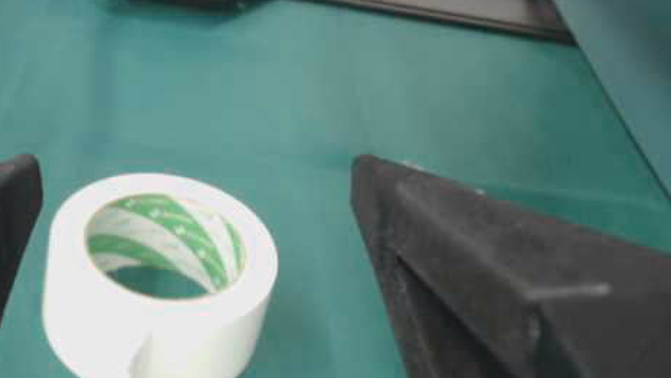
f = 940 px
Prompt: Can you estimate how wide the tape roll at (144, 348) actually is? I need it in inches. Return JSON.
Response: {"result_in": 5.2}

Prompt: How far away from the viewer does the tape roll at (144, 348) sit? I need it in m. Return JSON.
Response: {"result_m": 0.449}

